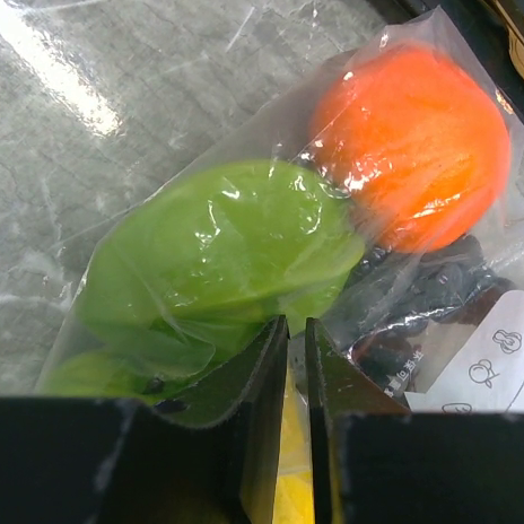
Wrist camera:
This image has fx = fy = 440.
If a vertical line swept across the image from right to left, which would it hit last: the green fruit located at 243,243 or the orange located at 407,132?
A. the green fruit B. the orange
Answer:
A.
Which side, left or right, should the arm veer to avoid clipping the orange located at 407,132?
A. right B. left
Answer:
B.
